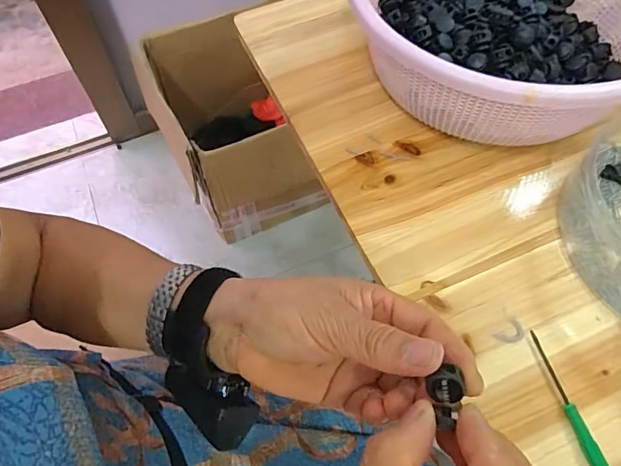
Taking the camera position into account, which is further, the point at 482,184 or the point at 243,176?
the point at 243,176

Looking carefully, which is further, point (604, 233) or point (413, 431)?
point (604, 233)

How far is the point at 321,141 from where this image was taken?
418 mm

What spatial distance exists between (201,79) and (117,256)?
97.9 centimetres

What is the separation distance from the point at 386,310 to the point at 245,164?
30.09 inches

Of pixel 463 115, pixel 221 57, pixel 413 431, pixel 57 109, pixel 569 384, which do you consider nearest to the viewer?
pixel 413 431

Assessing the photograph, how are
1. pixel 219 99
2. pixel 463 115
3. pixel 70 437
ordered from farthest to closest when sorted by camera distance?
1. pixel 219 99
2. pixel 463 115
3. pixel 70 437

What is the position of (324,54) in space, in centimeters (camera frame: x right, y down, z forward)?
(1.5, -19.0, 47.9)

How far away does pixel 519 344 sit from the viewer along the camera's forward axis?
1.056 feet

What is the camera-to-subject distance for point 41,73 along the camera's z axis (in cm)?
162.8

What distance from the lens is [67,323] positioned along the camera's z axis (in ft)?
1.064

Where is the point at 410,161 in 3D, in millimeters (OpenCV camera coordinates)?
(89, -64, 406)

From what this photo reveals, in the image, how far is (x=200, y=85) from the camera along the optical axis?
120.1 cm

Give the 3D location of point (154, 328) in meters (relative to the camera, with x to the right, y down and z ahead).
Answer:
(-0.098, 0.060, 0.279)

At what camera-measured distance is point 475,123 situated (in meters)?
0.364

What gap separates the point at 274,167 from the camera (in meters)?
0.992

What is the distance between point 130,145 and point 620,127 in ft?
4.347

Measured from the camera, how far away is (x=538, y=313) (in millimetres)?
333

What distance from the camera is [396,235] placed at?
0.368m

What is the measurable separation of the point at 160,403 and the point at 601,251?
15.39 inches

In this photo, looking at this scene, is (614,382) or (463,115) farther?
(463,115)

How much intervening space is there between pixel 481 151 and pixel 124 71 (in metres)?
1.166

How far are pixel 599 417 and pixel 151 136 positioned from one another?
4.586 feet
